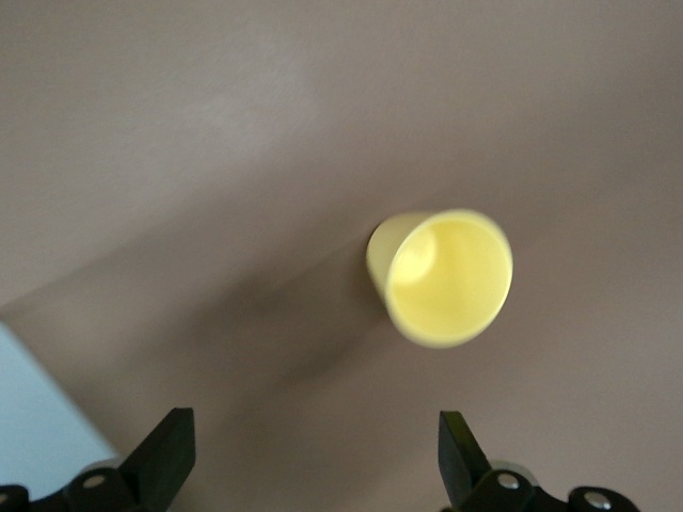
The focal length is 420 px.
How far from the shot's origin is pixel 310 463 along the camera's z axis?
0.334 m

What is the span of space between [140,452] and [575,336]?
0.360 m

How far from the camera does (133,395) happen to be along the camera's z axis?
0.290 meters

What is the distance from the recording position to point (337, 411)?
1.079 ft

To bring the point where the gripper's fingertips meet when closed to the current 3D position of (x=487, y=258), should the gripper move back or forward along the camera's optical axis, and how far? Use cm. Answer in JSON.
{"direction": "forward", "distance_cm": 9.5}

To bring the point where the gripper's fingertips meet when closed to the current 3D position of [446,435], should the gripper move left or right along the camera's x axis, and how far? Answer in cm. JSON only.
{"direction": "right", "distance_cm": 4.4}

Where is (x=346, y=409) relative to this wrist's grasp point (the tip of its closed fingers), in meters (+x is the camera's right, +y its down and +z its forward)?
(0.012, 0.056, 0.166)

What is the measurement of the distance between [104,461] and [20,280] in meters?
0.136

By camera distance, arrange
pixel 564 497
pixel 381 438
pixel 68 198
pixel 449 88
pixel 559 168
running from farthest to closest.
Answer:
pixel 564 497 → pixel 381 438 → pixel 559 168 → pixel 449 88 → pixel 68 198

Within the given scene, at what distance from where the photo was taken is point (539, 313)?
1.144ft

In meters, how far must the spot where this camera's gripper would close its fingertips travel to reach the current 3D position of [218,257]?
0.154

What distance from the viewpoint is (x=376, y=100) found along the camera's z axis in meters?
0.280

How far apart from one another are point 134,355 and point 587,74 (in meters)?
0.388

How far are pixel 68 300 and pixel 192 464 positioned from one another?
6.96 inches

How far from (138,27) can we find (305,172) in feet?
0.423

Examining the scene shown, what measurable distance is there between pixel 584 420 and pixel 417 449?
0.168 metres

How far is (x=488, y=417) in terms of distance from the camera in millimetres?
363

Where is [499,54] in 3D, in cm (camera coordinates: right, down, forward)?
(11.0, -14.6, 29.1)

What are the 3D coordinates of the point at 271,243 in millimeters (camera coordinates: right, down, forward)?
(-51, -12, 287)

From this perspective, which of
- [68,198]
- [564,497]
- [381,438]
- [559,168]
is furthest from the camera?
[564,497]

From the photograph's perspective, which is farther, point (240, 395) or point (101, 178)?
point (240, 395)

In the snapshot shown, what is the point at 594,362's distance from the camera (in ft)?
1.229

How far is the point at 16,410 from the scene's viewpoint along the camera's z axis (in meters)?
0.241

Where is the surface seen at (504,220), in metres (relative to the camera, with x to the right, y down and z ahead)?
(0.124, -0.031, 0.321)

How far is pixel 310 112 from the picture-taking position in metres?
0.272

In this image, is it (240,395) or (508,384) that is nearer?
(240,395)

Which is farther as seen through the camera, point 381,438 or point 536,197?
point 381,438
